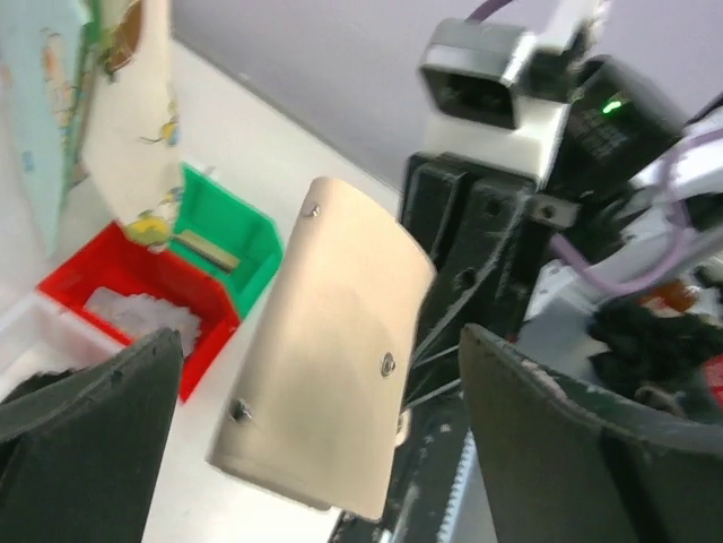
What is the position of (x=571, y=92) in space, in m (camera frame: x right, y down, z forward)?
(0.085, -0.073, 0.206)

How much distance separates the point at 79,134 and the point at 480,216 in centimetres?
33.3

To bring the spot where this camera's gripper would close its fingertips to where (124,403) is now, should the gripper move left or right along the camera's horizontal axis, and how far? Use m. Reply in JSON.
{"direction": "left", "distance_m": 0.038}

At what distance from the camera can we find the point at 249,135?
2.623ft

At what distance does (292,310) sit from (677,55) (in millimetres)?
739

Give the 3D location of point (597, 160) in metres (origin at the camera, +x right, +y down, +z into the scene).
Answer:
(0.119, -0.057, 0.257)

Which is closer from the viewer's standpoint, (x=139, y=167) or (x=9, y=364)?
(x=139, y=167)

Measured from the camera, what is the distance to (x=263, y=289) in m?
0.621

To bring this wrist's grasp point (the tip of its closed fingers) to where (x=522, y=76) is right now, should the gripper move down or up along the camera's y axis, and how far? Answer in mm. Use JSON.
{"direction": "up", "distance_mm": 95}

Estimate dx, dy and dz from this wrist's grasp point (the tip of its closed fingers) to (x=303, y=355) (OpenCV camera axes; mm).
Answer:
(-6, 8, 8)

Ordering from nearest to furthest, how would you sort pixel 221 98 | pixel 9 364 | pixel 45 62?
pixel 45 62 → pixel 9 364 → pixel 221 98

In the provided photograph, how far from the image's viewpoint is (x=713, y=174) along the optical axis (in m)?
0.406

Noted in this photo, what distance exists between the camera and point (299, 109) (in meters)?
0.939

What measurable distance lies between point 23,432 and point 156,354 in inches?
2.07

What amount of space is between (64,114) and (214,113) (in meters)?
0.452

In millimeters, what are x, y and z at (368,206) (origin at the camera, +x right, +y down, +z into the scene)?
(2, -24, 184)

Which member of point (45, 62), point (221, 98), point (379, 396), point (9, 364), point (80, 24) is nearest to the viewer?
point (379, 396)

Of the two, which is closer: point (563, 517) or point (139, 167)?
point (563, 517)

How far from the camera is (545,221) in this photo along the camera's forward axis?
0.221 metres

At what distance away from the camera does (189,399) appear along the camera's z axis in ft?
1.732

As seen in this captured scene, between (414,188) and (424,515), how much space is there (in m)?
0.477

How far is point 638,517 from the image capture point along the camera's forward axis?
0.067m

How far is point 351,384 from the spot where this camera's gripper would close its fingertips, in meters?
0.034

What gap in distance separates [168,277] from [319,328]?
0.440 meters

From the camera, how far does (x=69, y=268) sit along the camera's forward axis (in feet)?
1.540

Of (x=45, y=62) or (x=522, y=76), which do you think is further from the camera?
(x=45, y=62)

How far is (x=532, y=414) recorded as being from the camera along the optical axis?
0.326ft
